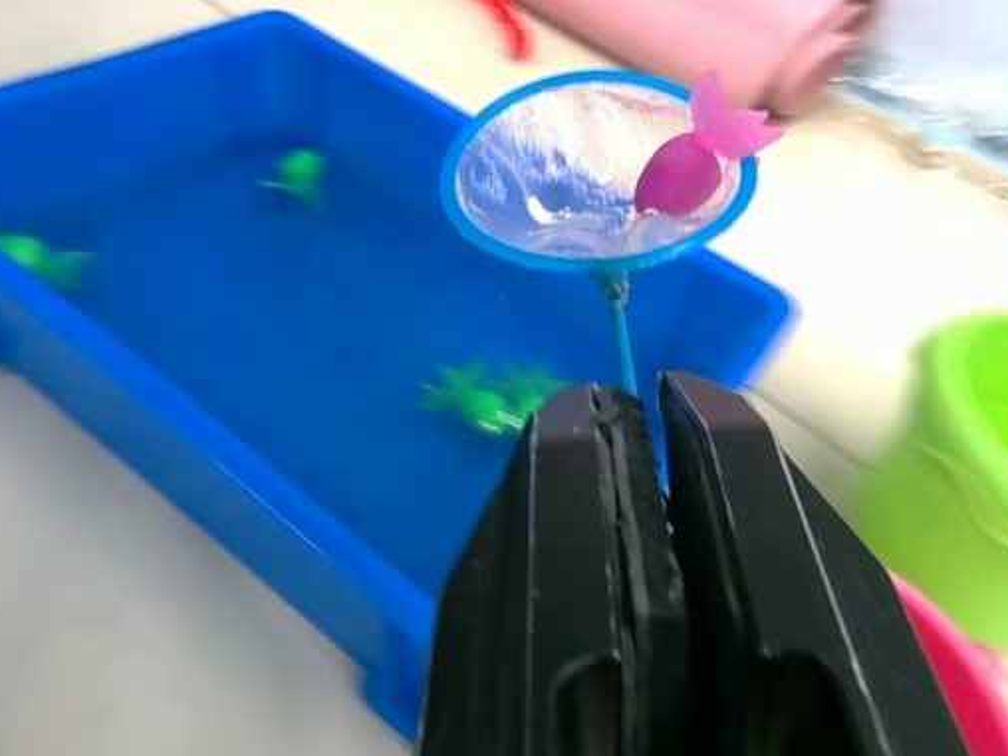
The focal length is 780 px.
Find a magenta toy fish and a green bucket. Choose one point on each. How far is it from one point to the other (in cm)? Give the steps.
Magenta toy fish: pixel (679, 179), depth ≈ 18.9 cm
Green bucket: pixel (983, 510), depth ≈ 23.7 cm
Difference across the image ≈ 13.4 cm
Depth difference = 23.7 - 18.9 = 4.8 cm
Total distance = sqrt(difference across the image^2 + depth difference^2) = sqrt(13.4^2 + 4.8^2) = 14.2 cm
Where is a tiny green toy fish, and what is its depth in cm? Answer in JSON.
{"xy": [58, 266], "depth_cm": 29.6}
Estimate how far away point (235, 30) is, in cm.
34.8
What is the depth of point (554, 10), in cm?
61.4
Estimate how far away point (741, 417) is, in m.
0.078
